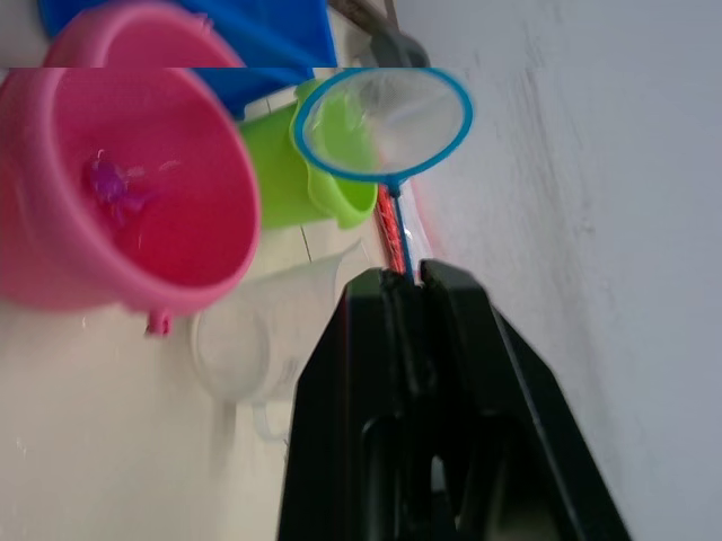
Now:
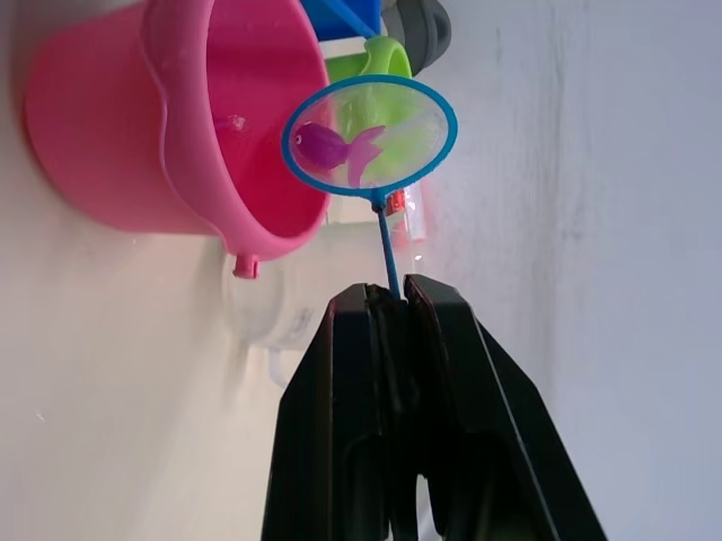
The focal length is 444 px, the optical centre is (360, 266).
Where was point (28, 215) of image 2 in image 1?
out of view
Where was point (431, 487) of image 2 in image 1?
on the gripper
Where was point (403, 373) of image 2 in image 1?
on the gripper
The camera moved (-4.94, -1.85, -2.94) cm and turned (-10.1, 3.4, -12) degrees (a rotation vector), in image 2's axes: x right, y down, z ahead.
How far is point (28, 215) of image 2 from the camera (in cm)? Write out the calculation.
In image 1: out of view, so can't triangulate
Estimated depth ~ 16.0 cm
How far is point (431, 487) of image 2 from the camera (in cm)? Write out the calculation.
In image 1: it moves with the camera, so can't triangulate
Estimated depth ~ 6.5 cm
